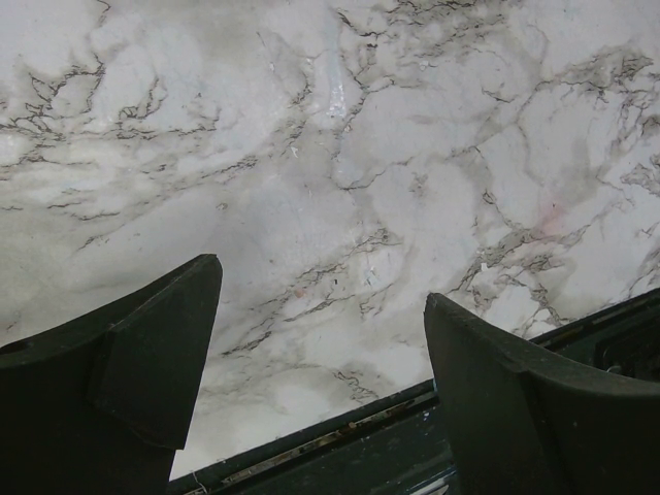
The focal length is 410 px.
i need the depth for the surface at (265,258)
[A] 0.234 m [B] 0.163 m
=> A
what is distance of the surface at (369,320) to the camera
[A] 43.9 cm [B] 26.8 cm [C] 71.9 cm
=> B
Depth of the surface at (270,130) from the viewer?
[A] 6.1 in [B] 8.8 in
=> B
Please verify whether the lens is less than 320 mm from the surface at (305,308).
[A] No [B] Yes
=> B
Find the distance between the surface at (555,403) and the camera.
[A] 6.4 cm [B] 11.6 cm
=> A
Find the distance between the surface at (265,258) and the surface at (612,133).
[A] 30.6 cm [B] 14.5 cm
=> A
